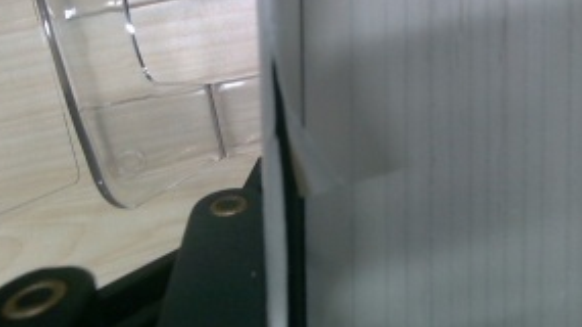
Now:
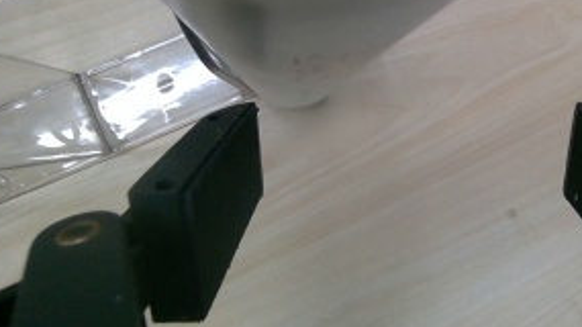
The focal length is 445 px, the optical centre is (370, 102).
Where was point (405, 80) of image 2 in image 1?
hidden
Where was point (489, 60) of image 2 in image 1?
hidden
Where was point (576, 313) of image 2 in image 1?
out of view
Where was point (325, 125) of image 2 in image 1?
hidden
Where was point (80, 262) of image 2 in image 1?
on the gripper
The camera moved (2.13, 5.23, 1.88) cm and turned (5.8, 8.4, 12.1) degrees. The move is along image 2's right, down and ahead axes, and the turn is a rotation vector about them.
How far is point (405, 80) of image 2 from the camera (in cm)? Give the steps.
In image 1: hidden, so can't triangulate
Depth by eye: about 26.3 cm
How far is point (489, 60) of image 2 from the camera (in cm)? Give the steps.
In image 1: hidden, so can't triangulate
Depth by eye: about 27.1 cm
